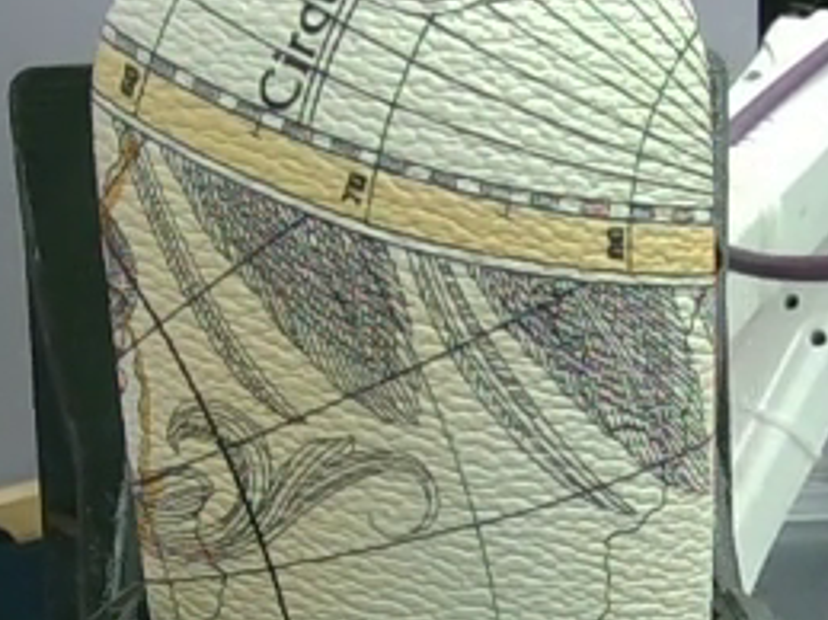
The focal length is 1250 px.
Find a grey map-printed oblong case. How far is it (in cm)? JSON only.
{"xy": [407, 116], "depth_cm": 11.3}
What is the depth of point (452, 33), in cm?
11.3
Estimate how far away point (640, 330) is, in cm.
12.0
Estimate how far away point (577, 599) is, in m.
0.124
